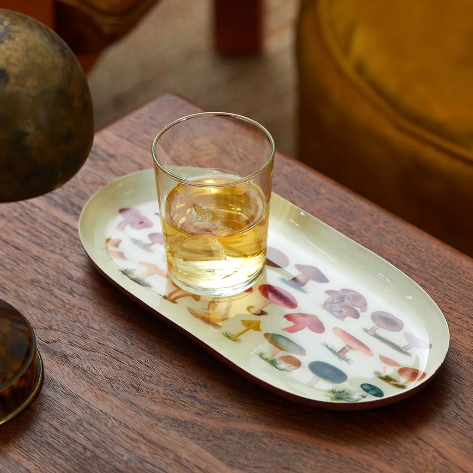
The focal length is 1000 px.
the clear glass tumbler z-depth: 68cm
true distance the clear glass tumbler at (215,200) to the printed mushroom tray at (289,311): 9cm
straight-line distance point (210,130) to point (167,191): 7cm
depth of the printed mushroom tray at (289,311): 68cm
